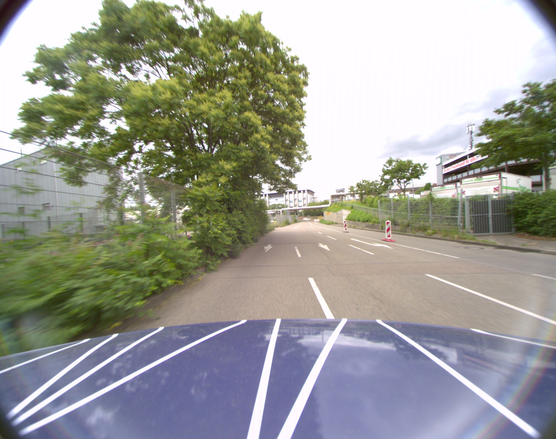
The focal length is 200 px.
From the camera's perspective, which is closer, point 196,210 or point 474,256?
point 196,210

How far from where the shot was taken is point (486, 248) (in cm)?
888

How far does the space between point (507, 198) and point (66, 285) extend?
17906 millimetres

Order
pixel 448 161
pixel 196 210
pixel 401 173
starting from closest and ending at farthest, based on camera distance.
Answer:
pixel 196 210, pixel 401 173, pixel 448 161

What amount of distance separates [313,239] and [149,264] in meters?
11.2

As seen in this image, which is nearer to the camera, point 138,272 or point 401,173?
point 138,272

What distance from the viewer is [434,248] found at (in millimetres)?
9159

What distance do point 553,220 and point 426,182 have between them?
245 feet

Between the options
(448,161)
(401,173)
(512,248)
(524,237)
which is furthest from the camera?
(448,161)

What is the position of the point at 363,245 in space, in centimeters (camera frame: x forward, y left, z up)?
(1040, -449, -130)

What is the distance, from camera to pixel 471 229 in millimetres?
13109

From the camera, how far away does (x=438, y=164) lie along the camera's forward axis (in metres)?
70.6

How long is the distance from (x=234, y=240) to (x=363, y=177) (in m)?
47.8

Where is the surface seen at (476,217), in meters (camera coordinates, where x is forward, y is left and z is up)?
(10.85, -10.95, 0.24)

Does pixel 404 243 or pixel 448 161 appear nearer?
pixel 404 243

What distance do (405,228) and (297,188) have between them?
10.2 m

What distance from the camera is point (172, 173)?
338 inches

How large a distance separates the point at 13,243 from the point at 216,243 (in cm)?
410

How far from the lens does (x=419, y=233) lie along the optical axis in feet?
46.9

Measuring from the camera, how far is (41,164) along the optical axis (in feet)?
8.44

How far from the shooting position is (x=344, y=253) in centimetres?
847

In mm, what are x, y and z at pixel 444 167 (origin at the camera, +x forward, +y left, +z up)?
(67266, -56995, 18611)

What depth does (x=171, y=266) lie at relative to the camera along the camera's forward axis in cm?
461
